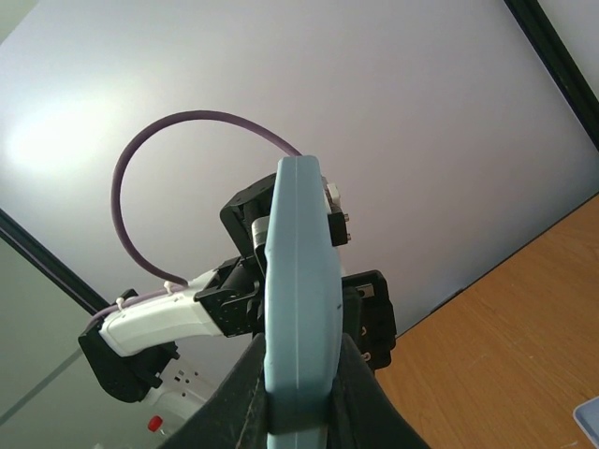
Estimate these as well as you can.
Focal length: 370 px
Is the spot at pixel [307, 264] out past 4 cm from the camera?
yep
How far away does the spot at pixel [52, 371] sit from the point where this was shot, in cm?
96.9 cm
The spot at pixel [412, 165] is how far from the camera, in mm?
743 mm
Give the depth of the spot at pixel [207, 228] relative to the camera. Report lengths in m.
0.755 m
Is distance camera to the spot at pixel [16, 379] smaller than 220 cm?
yep
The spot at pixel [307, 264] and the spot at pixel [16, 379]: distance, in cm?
124.8 cm
